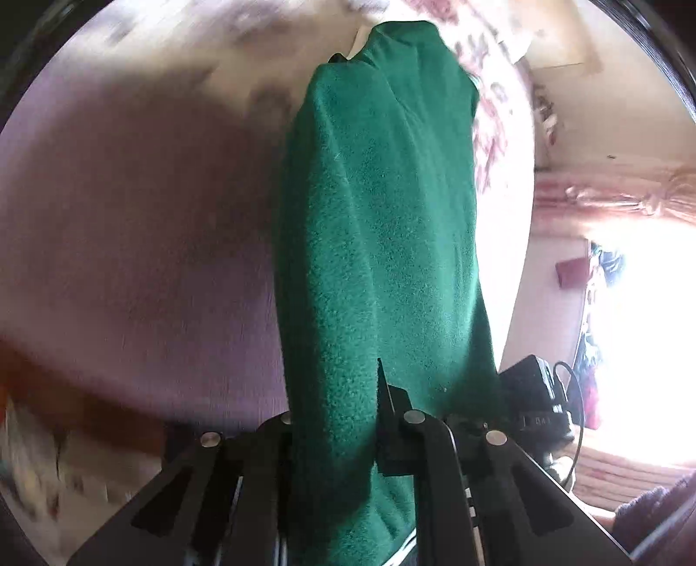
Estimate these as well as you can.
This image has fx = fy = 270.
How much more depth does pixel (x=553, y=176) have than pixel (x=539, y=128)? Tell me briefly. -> It's 20.2 cm deeper.
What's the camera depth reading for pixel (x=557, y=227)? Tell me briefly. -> Roughly 119.6 cm.
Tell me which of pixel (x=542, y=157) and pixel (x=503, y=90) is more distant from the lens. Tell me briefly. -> Pixel (x=542, y=157), it's more distant.
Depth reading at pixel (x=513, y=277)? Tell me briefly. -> Roughly 62.4 cm.
